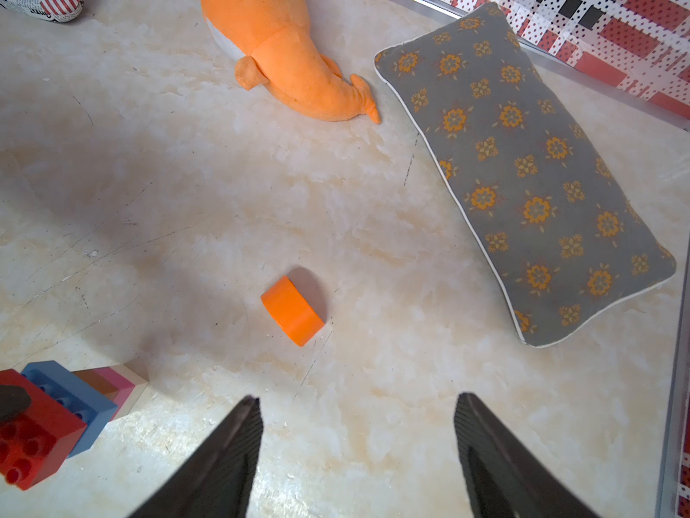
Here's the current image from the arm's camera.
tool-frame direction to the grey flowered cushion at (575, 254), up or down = down
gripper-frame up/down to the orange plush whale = up: 14.8 cm
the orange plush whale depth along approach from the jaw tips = 30.2 cm
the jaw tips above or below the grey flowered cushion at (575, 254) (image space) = below
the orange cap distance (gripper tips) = 18.4 cm
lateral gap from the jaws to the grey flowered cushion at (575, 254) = right: 21.1 cm
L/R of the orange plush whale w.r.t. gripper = left
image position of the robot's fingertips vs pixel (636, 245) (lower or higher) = lower
